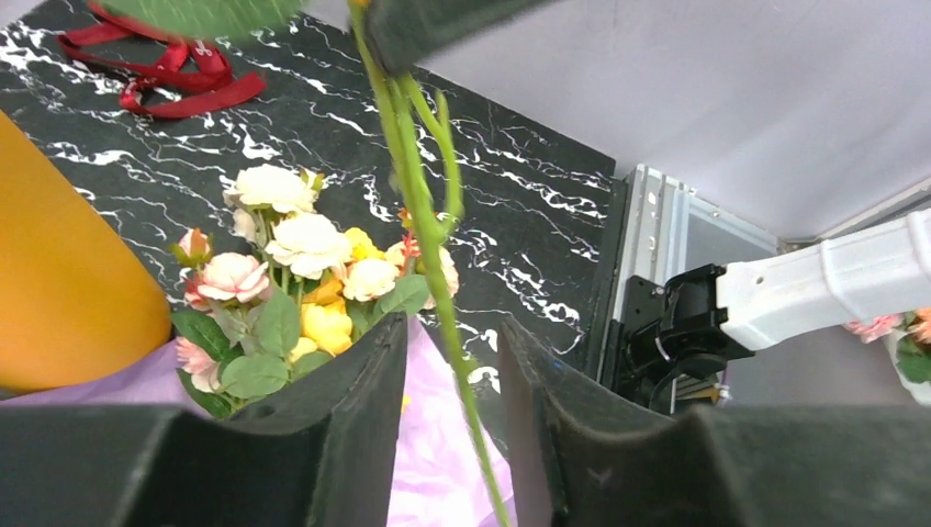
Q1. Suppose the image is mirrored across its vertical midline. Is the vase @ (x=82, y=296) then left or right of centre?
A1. Right

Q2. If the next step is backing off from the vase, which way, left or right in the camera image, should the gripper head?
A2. Right

